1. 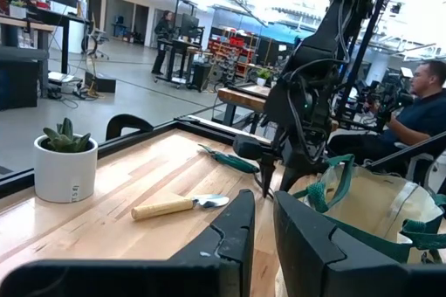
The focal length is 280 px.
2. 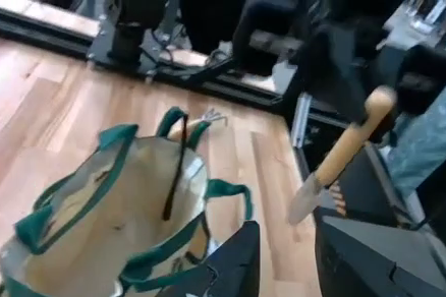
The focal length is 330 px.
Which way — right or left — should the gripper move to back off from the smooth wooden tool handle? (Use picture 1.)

Right.

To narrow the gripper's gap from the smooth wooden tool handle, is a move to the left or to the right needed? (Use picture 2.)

Right.

